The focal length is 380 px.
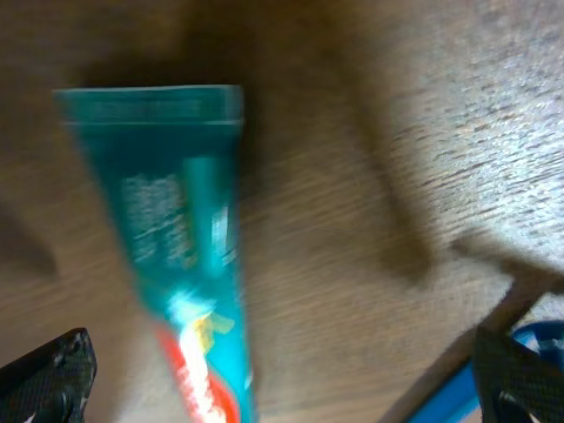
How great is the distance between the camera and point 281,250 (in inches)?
3.96

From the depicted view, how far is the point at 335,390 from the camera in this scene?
14.2 cm

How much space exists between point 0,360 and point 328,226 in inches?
5.15

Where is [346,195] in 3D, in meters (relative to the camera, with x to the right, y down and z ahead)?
(0.015, -0.004, 0.090)

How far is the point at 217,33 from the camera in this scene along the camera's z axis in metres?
0.069

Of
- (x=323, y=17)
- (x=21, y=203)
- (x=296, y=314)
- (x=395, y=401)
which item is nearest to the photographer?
(x=323, y=17)

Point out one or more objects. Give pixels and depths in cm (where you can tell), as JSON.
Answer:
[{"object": "tube", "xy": [183, 235], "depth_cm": 8.1}, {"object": "razor", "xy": [559, 341]}]

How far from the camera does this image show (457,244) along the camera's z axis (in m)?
0.098

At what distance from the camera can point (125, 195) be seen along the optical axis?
7.7 cm

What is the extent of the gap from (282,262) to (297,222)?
1.4 cm

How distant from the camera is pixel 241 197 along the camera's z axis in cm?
9.0

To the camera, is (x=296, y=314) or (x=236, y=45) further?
(x=296, y=314)

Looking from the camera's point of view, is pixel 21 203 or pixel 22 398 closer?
pixel 22 398

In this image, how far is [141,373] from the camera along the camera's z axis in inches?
5.45

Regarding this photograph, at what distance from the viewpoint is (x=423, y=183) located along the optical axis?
8.8 cm

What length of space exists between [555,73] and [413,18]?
0.030 meters

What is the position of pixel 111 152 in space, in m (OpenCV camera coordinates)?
(-0.033, -0.011, 0.073)

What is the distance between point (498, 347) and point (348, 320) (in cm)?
4.4
